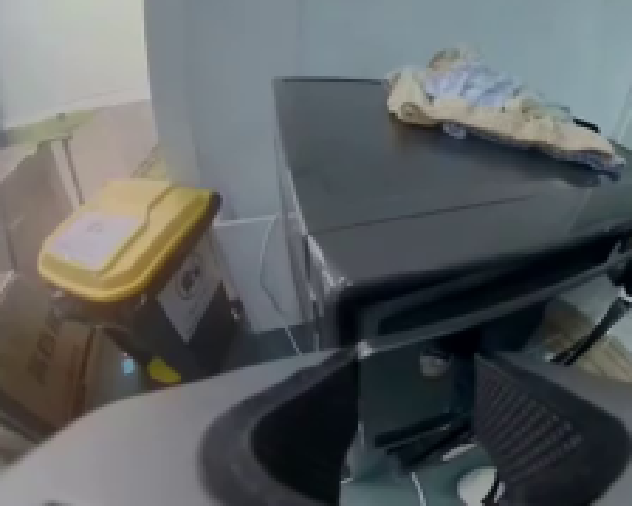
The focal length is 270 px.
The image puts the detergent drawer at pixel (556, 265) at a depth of 4.3 in.
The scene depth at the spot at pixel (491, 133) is 7.9 in.
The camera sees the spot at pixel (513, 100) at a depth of 7.6 in.
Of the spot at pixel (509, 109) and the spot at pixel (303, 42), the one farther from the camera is the spot at pixel (303, 42).
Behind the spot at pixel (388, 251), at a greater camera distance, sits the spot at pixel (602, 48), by 18.1 in.
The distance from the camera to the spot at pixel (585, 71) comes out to 26.0 in.
